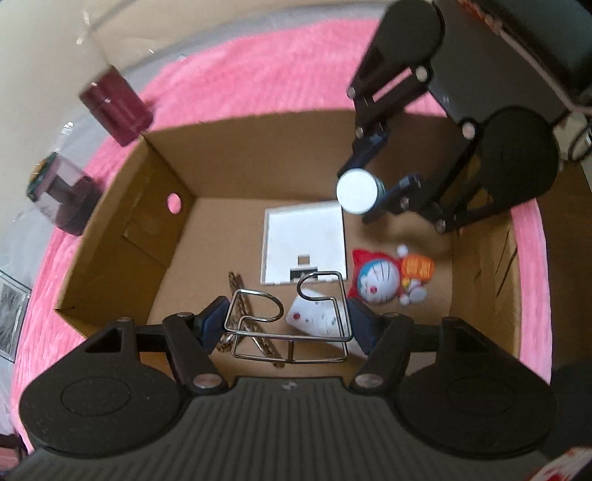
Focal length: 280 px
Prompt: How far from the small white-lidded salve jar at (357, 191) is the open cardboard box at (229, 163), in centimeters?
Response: 15.3 cm.

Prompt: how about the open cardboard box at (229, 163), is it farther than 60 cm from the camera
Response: No.

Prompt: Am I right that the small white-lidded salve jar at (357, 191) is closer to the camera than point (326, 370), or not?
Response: Yes.

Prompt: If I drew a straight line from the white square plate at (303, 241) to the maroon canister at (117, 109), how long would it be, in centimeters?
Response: 52.6 cm.

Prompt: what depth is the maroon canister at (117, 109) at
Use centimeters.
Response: 48.2 cm.

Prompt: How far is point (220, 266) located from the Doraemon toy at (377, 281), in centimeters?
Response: 17.5 cm.

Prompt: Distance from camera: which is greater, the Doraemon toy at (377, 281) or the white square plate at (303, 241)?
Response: The white square plate.

